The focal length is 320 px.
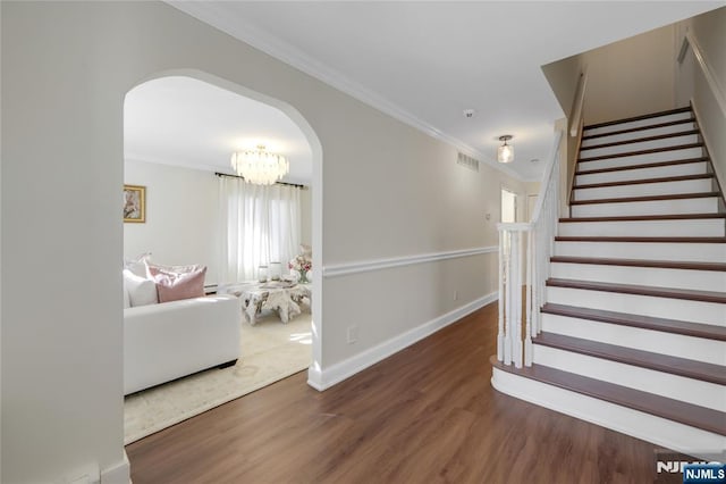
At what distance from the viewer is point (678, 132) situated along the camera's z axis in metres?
3.46

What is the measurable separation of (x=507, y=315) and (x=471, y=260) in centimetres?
233

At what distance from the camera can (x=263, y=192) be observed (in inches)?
257

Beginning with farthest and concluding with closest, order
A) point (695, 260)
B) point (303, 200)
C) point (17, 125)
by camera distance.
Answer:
point (303, 200)
point (695, 260)
point (17, 125)

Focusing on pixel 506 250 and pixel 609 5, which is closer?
pixel 609 5

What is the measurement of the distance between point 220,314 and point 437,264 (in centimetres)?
240

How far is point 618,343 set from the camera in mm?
2197

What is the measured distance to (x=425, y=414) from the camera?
6.80 ft

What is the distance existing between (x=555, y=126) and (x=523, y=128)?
327mm

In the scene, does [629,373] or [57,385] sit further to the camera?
[629,373]

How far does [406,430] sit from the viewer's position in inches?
75.0

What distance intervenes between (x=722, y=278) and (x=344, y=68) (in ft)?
9.86

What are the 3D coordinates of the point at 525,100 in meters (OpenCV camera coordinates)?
(1.49, -1.30, 2.93)

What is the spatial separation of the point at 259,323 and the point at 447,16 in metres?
3.78

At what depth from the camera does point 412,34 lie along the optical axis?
1.96 meters

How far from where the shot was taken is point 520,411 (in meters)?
2.08

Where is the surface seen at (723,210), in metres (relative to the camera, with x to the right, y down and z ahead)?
(2.91, -0.25, 2.58)

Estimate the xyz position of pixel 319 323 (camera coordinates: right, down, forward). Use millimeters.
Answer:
(-328, 610, 2402)

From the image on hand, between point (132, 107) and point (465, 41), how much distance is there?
10.1 ft

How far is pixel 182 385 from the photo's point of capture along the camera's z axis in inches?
96.5

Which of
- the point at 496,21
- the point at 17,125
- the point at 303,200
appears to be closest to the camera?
the point at 17,125

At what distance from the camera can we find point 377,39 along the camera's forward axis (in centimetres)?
201

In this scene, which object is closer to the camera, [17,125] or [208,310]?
[17,125]
